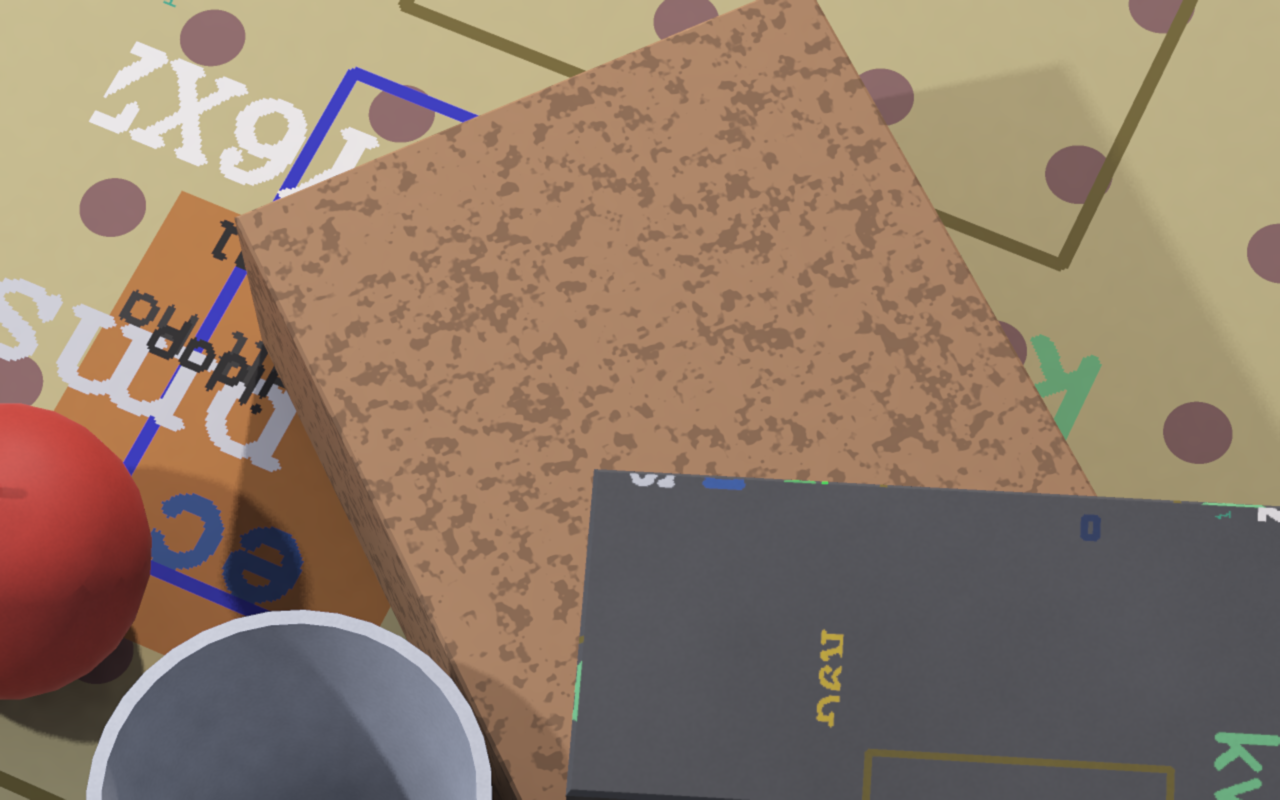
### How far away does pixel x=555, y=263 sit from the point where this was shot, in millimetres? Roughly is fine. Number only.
1003

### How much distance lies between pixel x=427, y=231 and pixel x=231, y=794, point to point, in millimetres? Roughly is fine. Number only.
129

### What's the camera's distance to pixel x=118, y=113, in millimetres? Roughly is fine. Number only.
1093

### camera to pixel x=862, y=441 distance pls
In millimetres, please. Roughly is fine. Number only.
982

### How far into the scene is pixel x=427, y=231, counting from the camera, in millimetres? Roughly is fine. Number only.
1008

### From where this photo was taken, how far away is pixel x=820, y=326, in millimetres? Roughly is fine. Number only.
995

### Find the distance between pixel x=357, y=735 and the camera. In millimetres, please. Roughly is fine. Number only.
979

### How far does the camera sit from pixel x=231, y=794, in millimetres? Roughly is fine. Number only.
989

